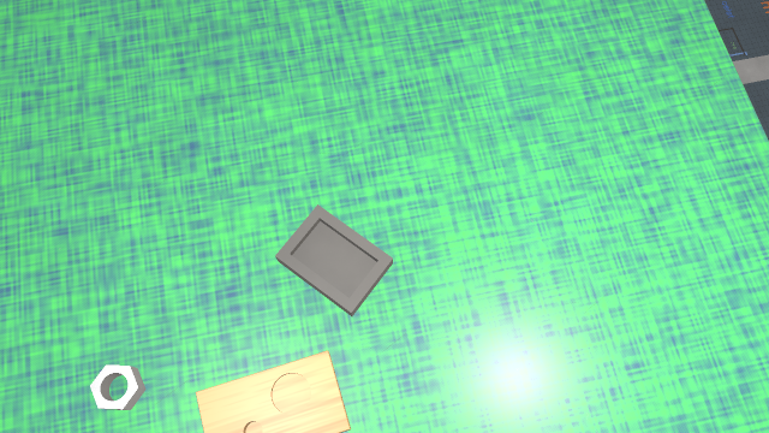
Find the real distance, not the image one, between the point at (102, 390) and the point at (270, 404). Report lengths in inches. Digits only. 5
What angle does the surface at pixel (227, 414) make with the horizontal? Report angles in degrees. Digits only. 0
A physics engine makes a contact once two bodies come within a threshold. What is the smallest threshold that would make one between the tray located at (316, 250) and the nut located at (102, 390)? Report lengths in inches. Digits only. 5
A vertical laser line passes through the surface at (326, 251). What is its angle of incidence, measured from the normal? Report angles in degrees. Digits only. 0
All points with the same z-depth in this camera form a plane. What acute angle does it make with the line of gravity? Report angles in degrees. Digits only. 70
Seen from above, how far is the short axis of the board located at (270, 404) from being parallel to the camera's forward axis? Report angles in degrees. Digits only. 18
